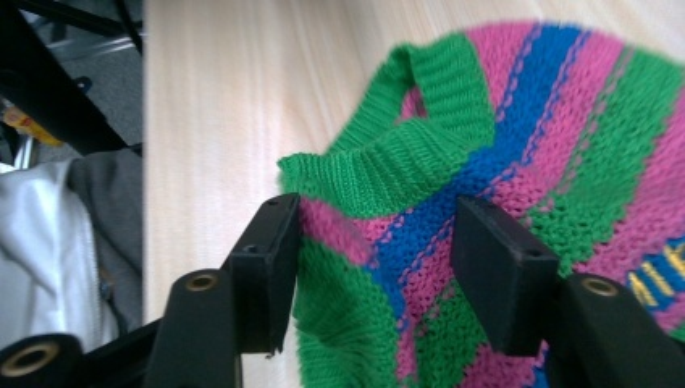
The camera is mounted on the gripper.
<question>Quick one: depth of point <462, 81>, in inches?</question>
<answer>5 in.</answer>
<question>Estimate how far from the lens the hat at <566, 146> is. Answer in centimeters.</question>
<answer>11 cm.</answer>
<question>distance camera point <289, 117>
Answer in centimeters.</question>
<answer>16 cm.</answer>
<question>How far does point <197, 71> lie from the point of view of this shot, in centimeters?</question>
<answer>18 cm.</answer>
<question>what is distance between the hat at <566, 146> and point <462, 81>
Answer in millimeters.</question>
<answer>40 mm.</answer>
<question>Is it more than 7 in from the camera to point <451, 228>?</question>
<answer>No.</answer>
